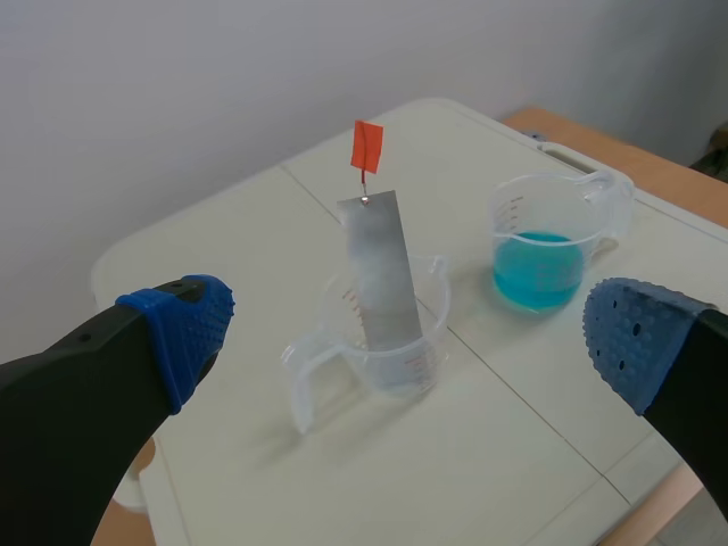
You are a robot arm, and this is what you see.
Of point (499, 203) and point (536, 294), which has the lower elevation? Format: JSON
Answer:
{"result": "point (536, 294)"}
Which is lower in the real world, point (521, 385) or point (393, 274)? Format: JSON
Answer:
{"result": "point (521, 385)"}
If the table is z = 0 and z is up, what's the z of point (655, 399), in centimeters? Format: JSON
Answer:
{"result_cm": 23.9}
